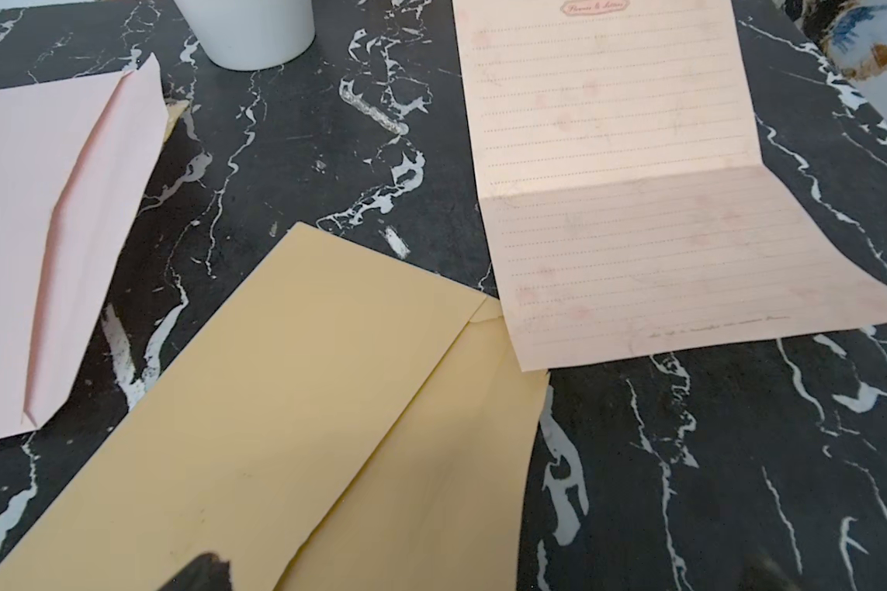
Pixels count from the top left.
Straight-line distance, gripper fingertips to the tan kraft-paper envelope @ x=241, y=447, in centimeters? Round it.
11

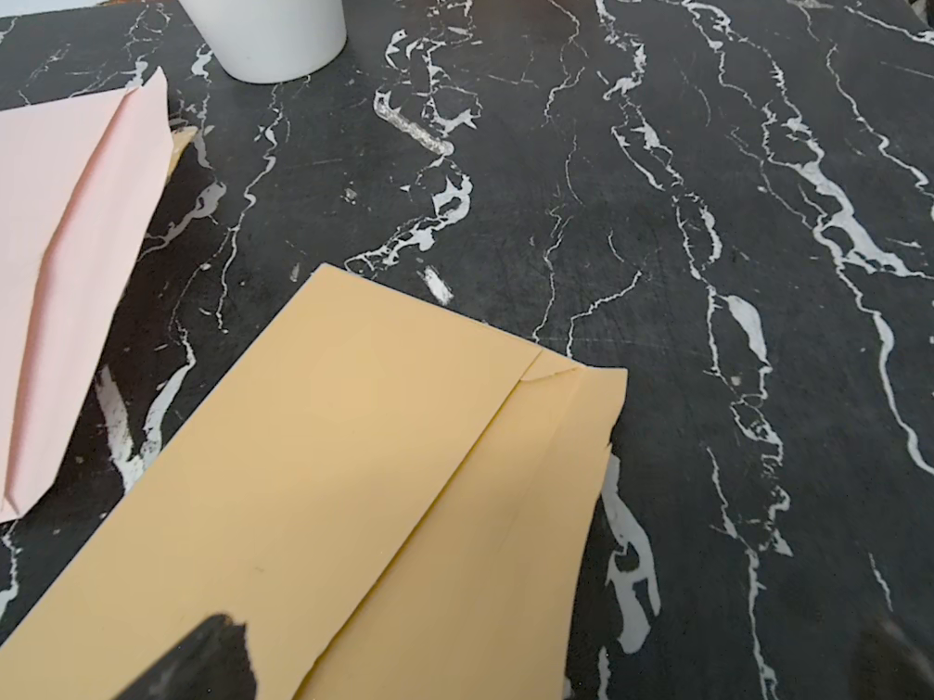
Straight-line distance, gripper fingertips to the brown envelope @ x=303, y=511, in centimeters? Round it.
11

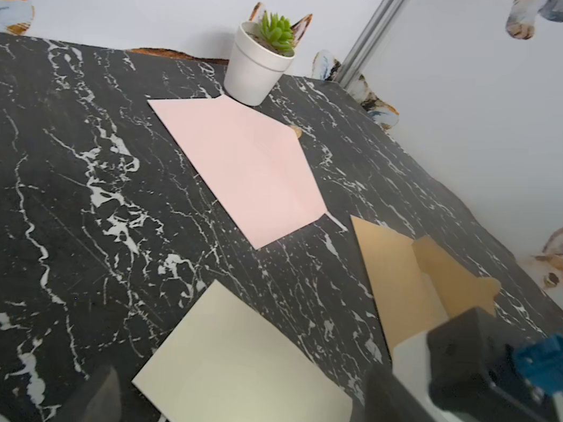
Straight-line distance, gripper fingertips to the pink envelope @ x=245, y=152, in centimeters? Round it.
34

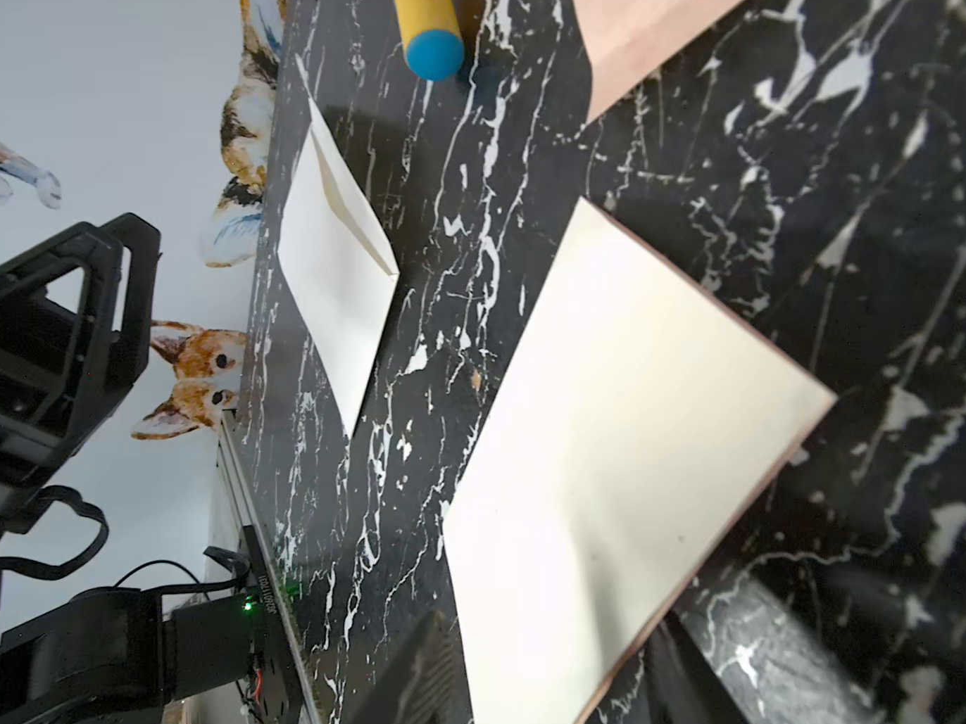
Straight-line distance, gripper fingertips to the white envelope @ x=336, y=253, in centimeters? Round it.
28

